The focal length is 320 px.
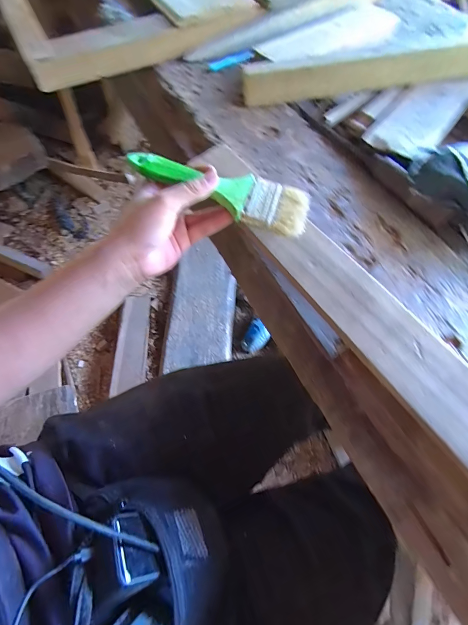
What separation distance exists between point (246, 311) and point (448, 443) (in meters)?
0.898

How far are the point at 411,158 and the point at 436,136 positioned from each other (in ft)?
0.255

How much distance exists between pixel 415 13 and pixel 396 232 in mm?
612

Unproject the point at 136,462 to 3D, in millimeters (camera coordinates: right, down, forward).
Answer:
(-111, 170, 367)

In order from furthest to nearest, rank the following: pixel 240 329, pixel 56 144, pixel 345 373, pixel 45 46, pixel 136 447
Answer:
pixel 56 144
pixel 240 329
pixel 45 46
pixel 136 447
pixel 345 373

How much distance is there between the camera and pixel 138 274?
334 mm

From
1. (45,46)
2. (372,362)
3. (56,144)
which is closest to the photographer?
(372,362)

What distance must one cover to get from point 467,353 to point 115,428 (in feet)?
1.289

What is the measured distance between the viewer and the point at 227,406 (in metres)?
0.431

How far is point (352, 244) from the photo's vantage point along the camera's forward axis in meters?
0.381

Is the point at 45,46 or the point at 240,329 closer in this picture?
the point at 45,46

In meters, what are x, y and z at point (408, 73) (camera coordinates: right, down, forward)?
(0.260, -0.357, 0.482)

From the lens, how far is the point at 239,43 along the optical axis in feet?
1.867

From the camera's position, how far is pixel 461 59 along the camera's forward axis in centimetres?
46.3

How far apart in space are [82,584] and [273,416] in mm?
259

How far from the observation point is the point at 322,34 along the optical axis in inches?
22.04

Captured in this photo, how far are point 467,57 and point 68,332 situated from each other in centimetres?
65.0

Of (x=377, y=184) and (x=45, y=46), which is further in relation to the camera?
(x=45, y=46)

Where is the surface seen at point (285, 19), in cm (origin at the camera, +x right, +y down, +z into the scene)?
(9.1, -51.8, 57.1)

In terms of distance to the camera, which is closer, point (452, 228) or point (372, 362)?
point (372, 362)

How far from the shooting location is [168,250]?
338 mm

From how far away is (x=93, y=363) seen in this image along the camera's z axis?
3.449 ft

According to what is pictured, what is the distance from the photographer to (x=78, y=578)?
0.265 metres
